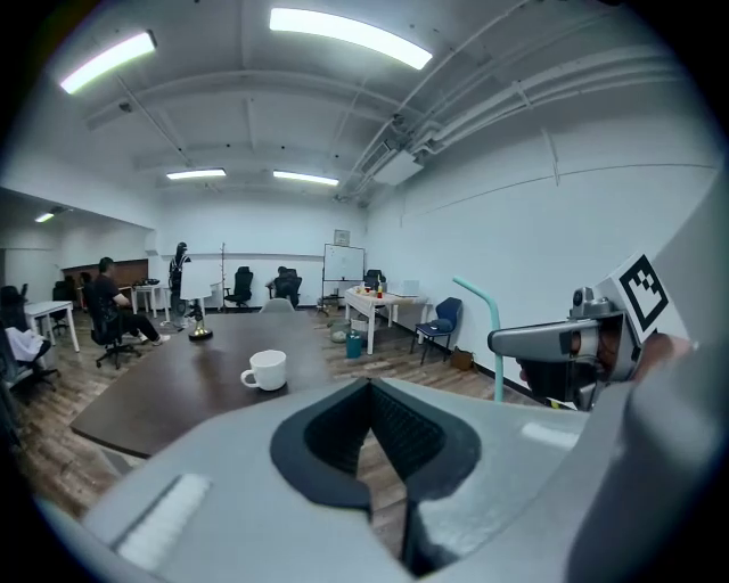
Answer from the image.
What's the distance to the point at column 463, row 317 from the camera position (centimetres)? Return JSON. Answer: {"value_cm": 201.7}
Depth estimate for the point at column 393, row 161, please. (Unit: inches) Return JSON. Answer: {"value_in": 84.7}
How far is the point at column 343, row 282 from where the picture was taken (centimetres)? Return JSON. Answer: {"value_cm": 457.3}
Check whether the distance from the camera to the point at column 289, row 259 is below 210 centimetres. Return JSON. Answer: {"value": false}
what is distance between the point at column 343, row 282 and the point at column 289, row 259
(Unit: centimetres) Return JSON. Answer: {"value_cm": 150.9}
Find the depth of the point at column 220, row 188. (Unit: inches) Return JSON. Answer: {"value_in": 114.2}
